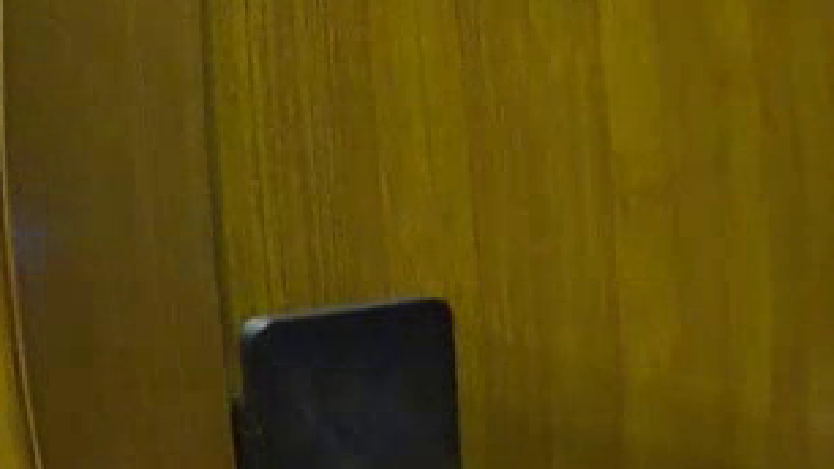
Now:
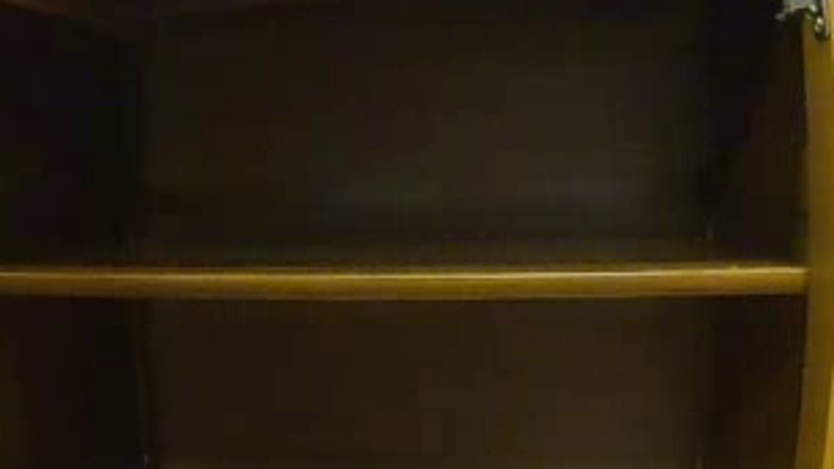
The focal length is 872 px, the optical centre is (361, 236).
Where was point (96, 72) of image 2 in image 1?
hidden
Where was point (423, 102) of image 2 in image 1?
hidden
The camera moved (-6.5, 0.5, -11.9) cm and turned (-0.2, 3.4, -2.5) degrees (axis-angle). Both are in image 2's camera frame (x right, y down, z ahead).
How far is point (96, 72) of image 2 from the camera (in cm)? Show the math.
In image 1: hidden, so can't triangulate
Depth by eye: about 79.0 cm
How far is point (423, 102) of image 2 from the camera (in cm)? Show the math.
In image 1: hidden, so can't triangulate
Depth by eye: about 84.1 cm
